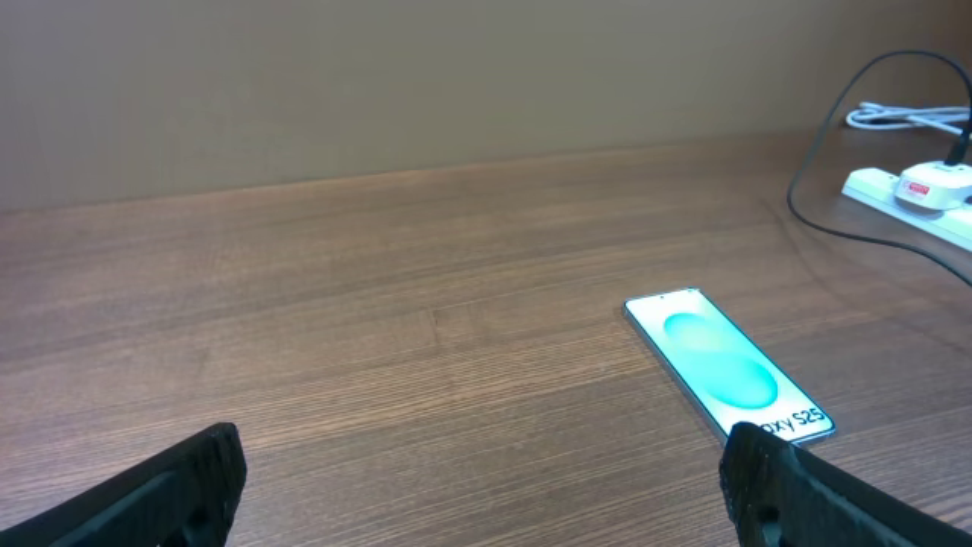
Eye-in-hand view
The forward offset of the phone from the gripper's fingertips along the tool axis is 19 cm.
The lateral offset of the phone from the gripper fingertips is 16 cm right.
